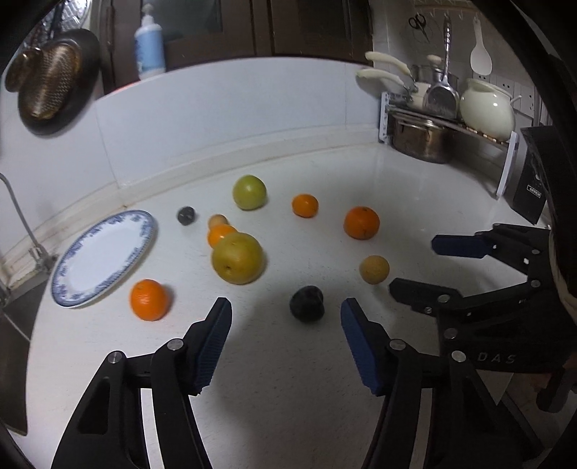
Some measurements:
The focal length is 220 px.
pixel (122,198) distance to camera (centimetres)	37
distance from pixel (229,209) to pixel (461,289) (centimetres)	33
measured depth of pixel (229,209) (centimetres)	33
depth at pixel (461,289) (centimetres)	18
viewer distance to pixel (351,131) (centimetres)	55
pixel (364,112) depth beyond pixel (132,163) (centimetres)	18
